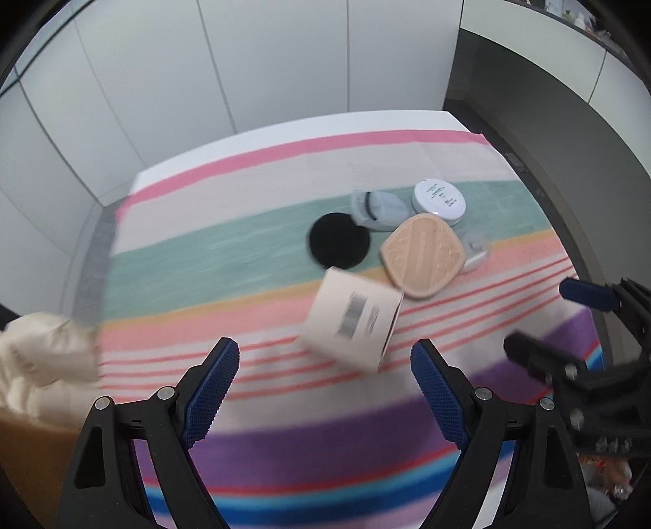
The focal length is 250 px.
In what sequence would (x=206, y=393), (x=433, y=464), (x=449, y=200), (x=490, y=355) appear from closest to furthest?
(x=206, y=393), (x=433, y=464), (x=490, y=355), (x=449, y=200)

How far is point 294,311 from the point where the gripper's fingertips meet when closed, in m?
0.066

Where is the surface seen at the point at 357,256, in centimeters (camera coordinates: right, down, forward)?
(2.8, -1.6, 20.8)

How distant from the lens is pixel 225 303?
0.197 m

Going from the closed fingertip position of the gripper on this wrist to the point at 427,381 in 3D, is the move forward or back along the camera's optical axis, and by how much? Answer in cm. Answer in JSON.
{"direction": "back", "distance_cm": 3.9}

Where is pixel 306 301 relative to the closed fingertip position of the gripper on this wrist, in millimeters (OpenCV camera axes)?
(-13, -14, 65)

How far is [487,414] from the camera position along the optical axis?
0.057 m

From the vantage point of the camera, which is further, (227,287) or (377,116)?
(377,116)

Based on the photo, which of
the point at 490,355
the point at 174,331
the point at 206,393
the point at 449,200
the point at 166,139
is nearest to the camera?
the point at 206,393

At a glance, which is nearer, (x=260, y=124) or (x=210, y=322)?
(x=210, y=322)

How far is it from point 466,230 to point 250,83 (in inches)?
35.30

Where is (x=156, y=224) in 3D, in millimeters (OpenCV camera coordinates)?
(-197, -59, 242)

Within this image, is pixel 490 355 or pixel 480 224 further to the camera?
pixel 480 224

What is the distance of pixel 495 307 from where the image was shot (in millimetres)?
183

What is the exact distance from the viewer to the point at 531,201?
0.786ft

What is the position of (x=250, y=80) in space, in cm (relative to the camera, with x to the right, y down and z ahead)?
(-26.2, -70.0, 67.0)

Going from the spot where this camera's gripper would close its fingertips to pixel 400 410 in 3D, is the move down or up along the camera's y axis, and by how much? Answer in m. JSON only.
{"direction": "down", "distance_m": 0.062}

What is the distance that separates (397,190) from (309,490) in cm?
28.3

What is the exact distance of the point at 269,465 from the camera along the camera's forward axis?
0.458 ft

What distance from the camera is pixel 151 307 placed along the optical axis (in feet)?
0.643

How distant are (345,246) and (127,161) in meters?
1.204

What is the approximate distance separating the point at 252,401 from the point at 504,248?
0.273 meters

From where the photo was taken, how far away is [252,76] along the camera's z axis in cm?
65.8

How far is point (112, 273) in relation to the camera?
215 mm

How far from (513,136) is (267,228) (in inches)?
61.76

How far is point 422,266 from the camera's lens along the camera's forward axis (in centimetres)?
18.1

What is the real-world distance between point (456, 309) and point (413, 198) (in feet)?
0.372
